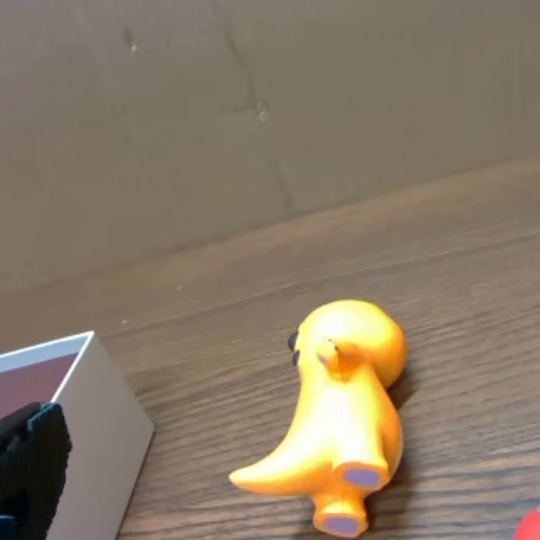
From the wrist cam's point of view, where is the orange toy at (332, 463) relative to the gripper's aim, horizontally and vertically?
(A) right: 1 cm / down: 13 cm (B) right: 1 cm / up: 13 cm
A
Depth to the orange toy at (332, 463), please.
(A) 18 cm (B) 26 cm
B
